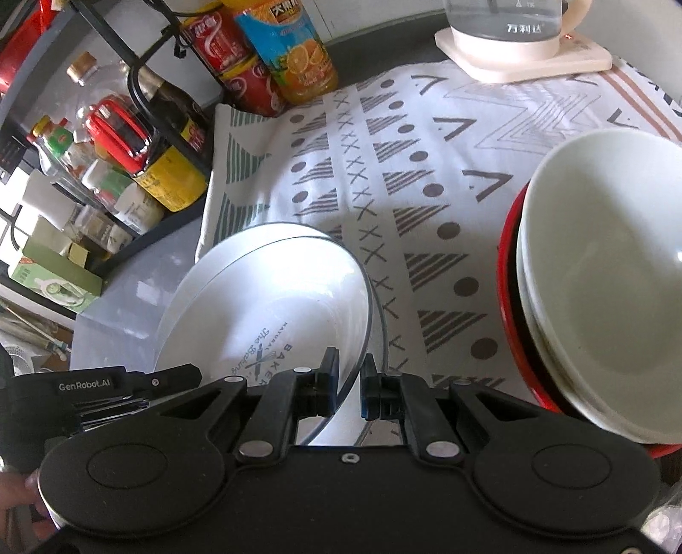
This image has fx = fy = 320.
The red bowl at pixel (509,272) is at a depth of 13 centimetres.
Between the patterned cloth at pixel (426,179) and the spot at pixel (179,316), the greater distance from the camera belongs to the patterned cloth at pixel (426,179).
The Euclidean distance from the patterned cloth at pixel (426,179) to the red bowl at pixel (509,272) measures 16 centimetres.
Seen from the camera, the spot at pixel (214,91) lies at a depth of 39 centimetres.
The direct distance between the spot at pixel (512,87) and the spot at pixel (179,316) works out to 39 centimetres.
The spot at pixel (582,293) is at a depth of 16 centimetres.
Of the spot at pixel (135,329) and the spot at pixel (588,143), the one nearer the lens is the spot at pixel (588,143).
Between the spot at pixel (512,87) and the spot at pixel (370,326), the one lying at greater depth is the spot at pixel (512,87).
